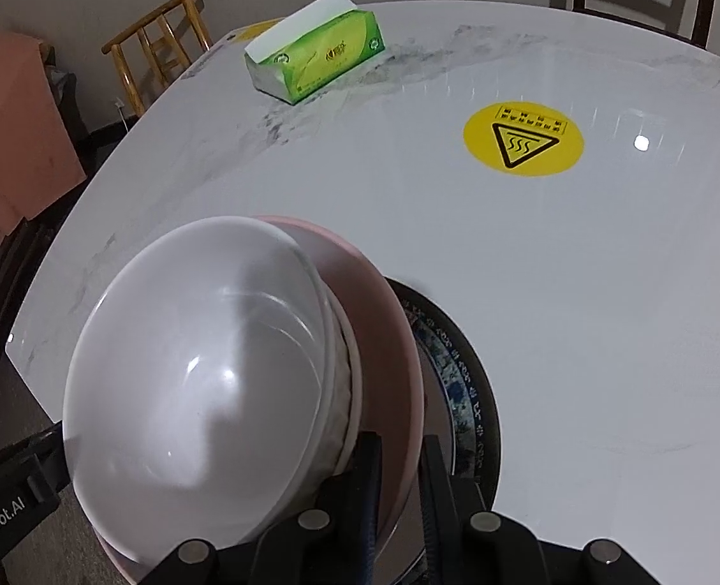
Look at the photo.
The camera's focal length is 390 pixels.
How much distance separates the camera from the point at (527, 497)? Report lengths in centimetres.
16.3
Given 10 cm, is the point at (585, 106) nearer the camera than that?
nope
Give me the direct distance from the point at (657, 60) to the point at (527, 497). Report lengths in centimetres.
48.4
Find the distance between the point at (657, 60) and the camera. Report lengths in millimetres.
298
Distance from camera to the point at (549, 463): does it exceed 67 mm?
yep
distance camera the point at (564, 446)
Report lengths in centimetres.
17.0
